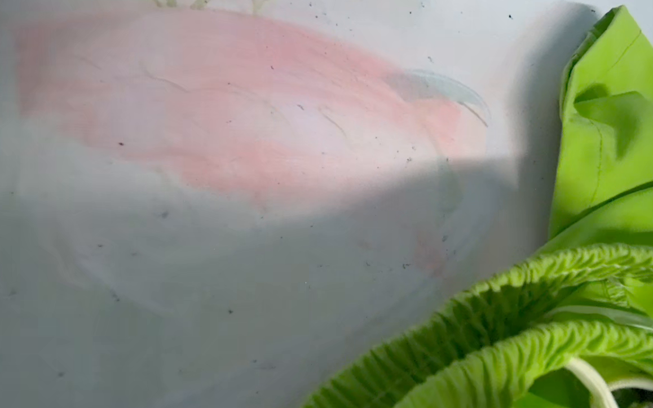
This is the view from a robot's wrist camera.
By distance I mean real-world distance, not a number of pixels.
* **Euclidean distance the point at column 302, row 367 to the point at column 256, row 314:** 1 inch
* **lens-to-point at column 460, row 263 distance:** 6 inches
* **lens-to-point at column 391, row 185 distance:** 6 inches
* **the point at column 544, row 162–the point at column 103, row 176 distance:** 7 inches
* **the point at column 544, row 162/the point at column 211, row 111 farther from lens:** the point at column 544, row 162
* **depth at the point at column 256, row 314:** 5 inches
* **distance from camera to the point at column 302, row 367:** 5 inches
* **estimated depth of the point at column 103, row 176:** 5 inches
